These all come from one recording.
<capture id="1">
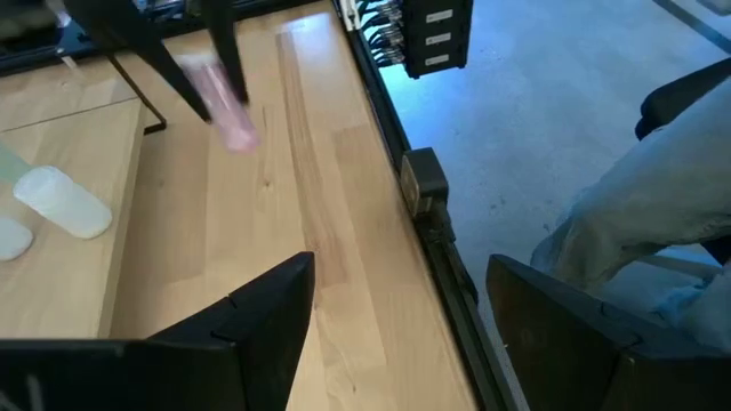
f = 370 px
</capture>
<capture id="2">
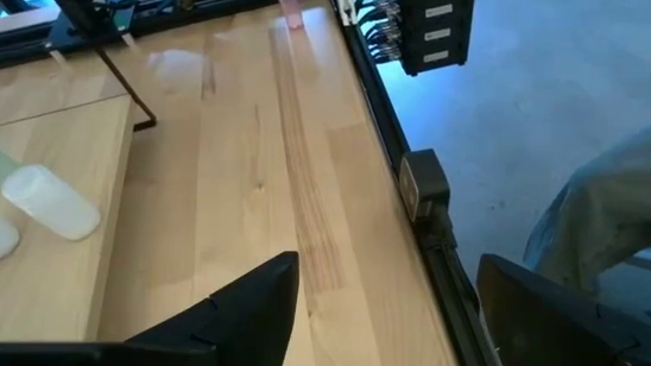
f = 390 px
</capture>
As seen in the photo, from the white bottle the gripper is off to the right.
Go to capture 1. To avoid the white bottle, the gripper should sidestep right.
